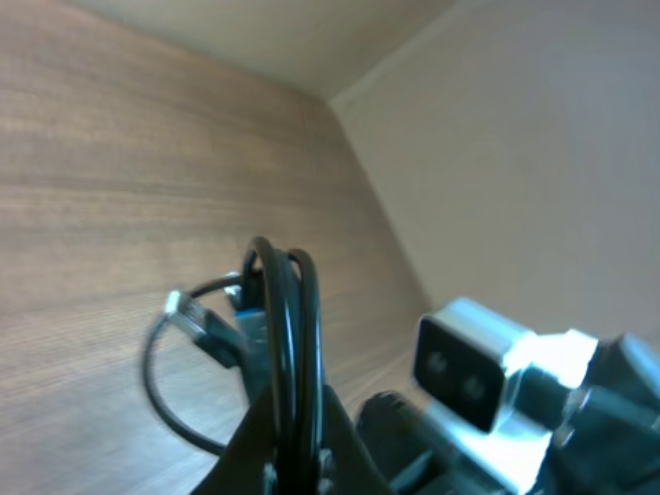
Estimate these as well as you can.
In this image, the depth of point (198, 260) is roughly 17.1 inches.
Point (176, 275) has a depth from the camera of 15.9 inches.
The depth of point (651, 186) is 27.5 inches.
